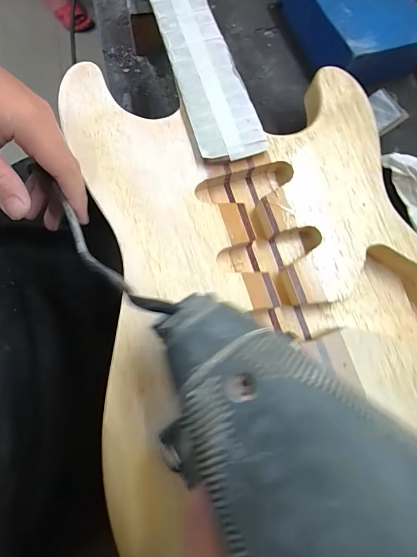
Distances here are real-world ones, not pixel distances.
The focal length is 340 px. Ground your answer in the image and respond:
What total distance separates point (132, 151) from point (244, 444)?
0.240m

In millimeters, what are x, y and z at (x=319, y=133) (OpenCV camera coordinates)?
(97, -130, 294)

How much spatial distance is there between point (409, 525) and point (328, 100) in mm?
307

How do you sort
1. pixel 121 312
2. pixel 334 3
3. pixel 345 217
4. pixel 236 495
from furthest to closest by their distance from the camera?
pixel 334 3 → pixel 345 217 → pixel 121 312 → pixel 236 495

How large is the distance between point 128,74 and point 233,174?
0.204m

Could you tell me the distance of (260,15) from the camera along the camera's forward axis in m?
0.390

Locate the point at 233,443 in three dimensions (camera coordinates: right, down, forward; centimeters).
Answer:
(0.7, 4.7, 11.2)

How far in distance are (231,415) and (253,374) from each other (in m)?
0.014

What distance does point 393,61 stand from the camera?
13.59 inches

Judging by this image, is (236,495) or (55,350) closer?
(236,495)

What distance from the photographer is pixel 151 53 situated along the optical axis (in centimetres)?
35.8

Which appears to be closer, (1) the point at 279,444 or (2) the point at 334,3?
(1) the point at 279,444

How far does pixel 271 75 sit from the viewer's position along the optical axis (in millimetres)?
377

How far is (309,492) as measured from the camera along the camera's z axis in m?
0.108

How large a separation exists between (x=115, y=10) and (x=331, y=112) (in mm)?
312

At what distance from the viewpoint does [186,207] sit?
0.901 feet

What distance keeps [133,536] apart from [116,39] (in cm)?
47.9

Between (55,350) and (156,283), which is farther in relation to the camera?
(55,350)

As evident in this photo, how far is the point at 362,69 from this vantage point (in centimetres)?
34.3

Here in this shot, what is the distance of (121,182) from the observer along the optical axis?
272 mm

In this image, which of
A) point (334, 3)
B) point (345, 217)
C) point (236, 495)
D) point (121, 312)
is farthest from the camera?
point (334, 3)

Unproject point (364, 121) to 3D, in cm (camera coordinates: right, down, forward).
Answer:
(14.0, -14.3, 30.0)

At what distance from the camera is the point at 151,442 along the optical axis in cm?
24.6
